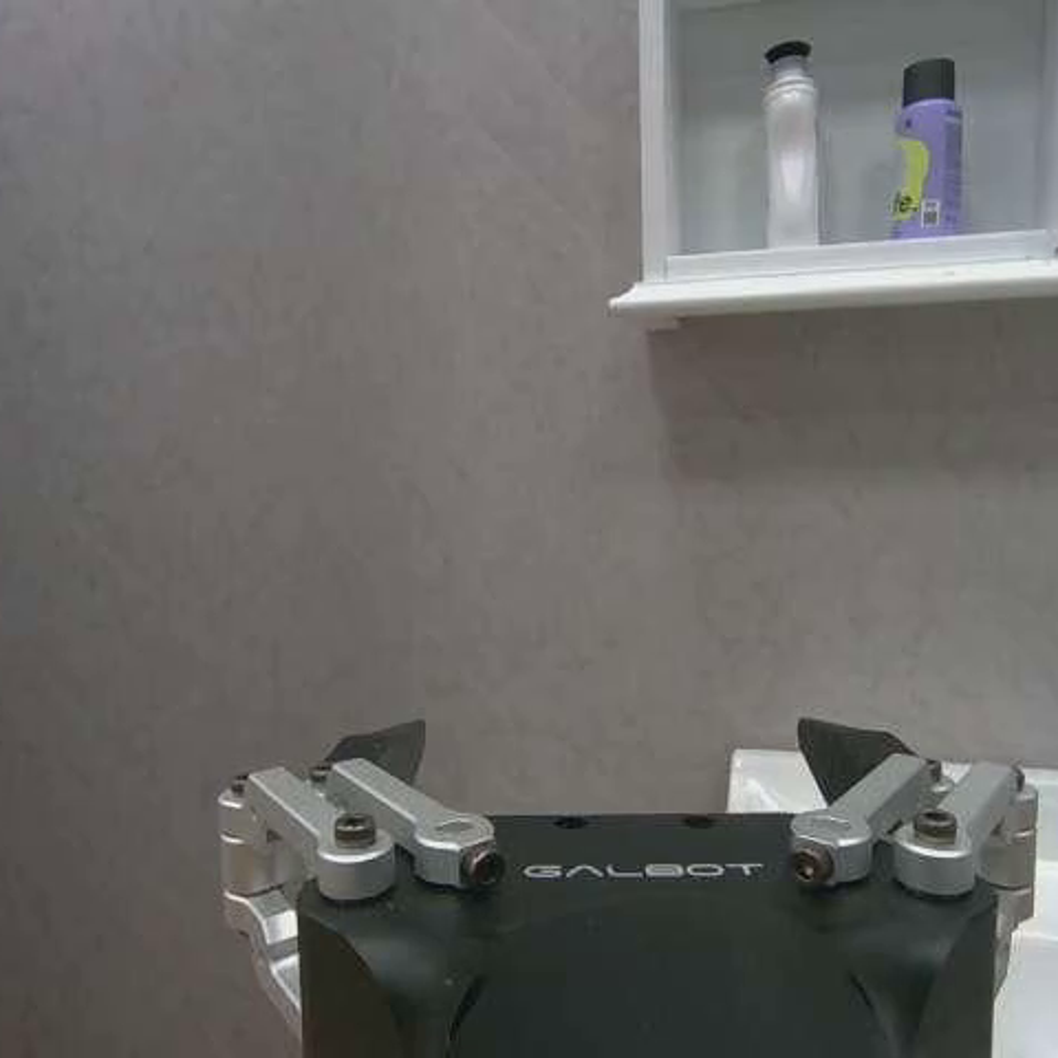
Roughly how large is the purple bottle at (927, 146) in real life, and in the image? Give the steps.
Real size ~ 11.9 cm
Opposite edges: (927, 60), (927, 236)
Size in the image = 236 - 60 = 176 px
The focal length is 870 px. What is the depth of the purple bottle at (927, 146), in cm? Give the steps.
Depth = focal length * real size / size in the image = 870 * 11.9 / 176 = 58.8 cm
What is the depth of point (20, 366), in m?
0.93
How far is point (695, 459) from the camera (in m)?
0.74
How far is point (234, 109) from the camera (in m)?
0.81
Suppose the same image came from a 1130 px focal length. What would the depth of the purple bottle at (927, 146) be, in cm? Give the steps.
Depth = focal length * real size / size in the image = 1130 * 11.9 / 176 = 76.4 cm
